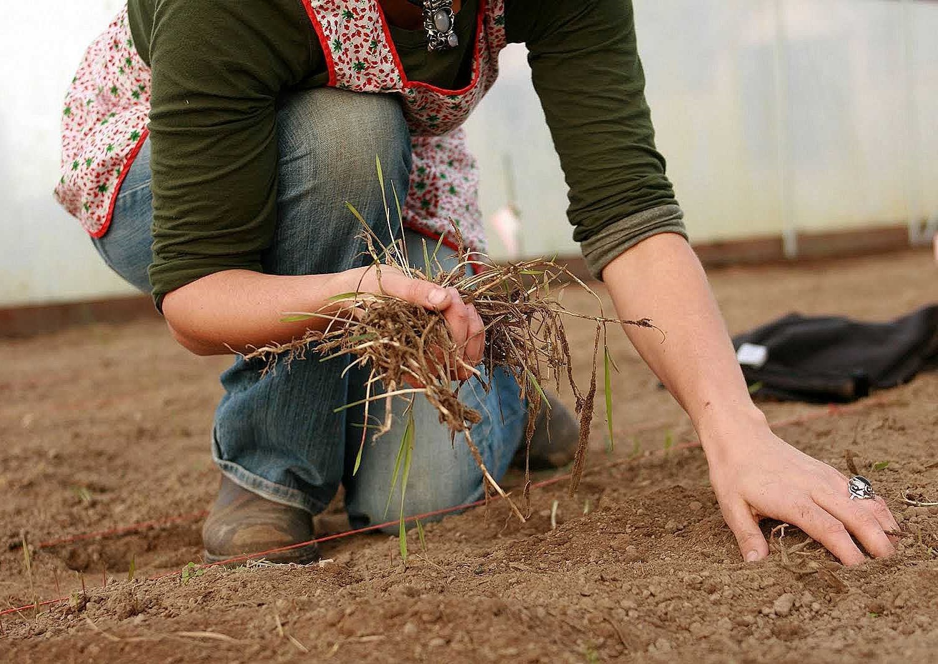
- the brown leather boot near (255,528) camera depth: 1.26 m
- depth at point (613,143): 1.26 m
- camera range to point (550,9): 1.27 m
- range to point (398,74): 1.23 m
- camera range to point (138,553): 1.36 m
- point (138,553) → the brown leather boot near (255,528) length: 0.17 m
